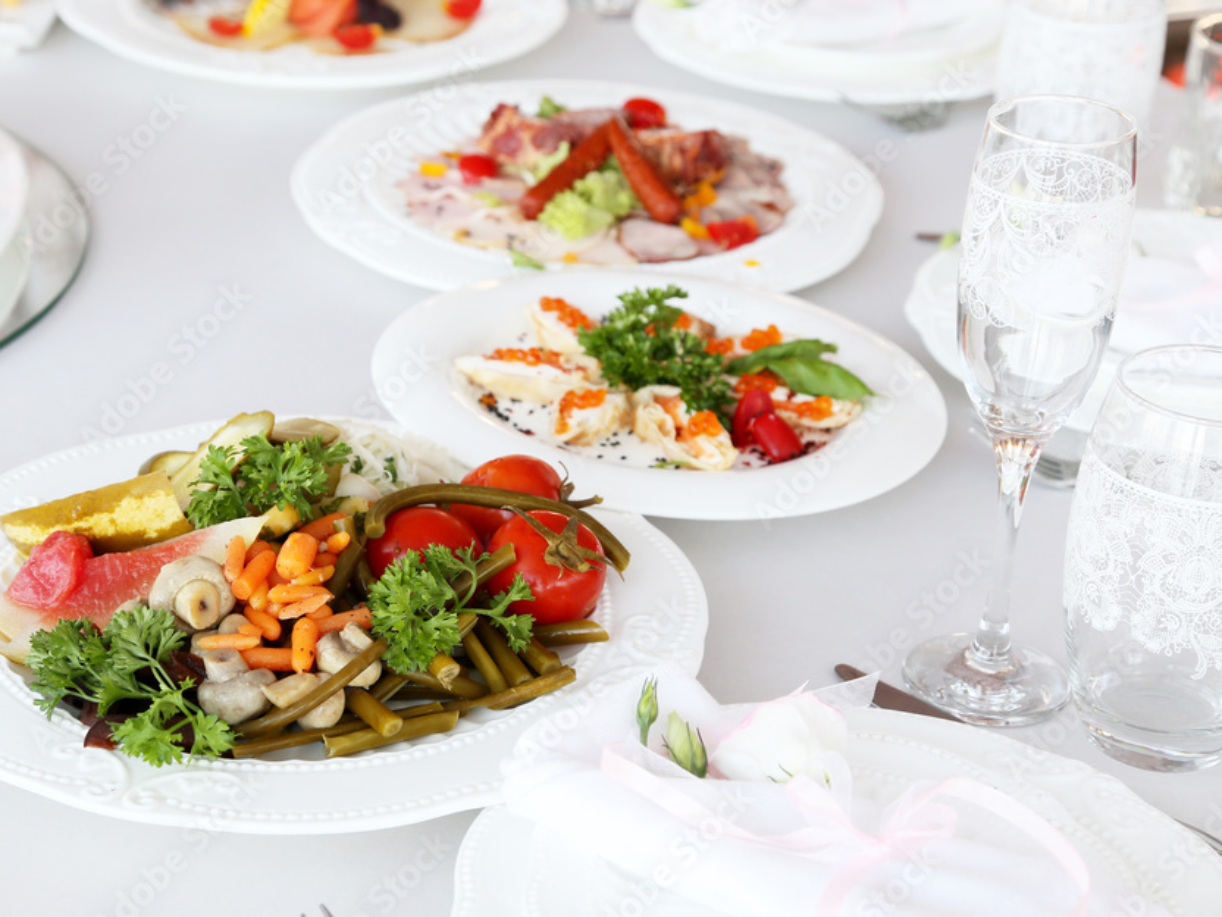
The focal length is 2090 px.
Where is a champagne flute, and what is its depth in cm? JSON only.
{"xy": [1028, 351], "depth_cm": 68.4}
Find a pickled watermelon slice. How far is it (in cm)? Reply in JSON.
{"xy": [93, 581], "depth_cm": 71.4}
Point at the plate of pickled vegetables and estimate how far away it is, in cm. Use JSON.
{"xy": [270, 623], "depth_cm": 69.2}
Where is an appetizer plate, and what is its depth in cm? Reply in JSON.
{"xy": [247, 788], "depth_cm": 65.8}
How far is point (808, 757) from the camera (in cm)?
60.1
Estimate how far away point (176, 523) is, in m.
0.745
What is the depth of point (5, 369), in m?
0.932
